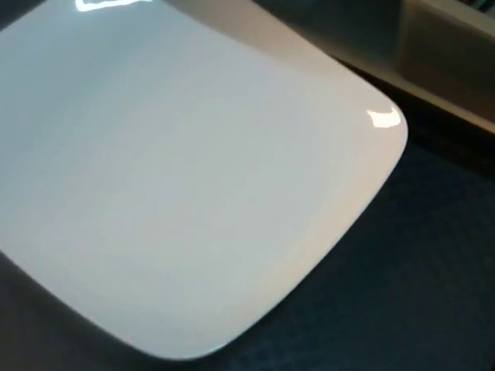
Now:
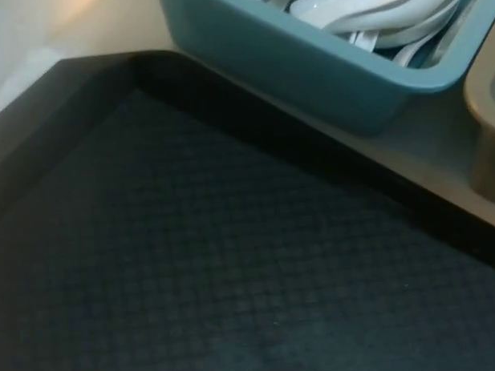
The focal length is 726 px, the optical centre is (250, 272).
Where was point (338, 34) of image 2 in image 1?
out of view
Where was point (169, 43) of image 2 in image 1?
out of view
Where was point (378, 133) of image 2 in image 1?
[307, 17]
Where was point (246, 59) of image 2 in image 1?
out of view
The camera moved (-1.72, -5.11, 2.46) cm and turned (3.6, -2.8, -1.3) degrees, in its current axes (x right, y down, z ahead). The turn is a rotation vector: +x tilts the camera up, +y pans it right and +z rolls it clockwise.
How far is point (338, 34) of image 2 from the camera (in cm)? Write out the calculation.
In image 1: out of view, so can't triangulate
Depth ~ 50.6 cm
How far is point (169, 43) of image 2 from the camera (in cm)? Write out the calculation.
In image 1: out of view, so can't triangulate
Depth ~ 52.2 cm
